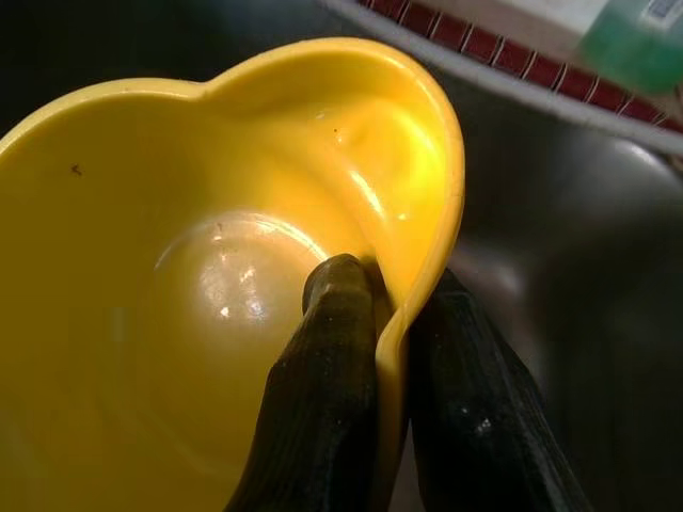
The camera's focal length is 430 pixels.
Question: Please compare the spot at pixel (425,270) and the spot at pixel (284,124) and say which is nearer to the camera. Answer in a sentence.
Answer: Of the spot at pixel (425,270) and the spot at pixel (284,124), the shallower in depth is the spot at pixel (425,270).

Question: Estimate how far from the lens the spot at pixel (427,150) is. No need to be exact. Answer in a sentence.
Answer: In camera coordinates, the spot at pixel (427,150) has a depth of 7 centimetres.

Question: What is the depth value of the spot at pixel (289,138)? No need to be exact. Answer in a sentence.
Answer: The distance between the camera and the spot at pixel (289,138) comes out to 9 centimetres.

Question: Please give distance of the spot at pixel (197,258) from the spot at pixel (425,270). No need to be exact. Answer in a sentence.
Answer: The 3D distance between the spot at pixel (197,258) and the spot at pixel (425,270) comes to 8 centimetres.

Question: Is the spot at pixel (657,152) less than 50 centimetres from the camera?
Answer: Yes

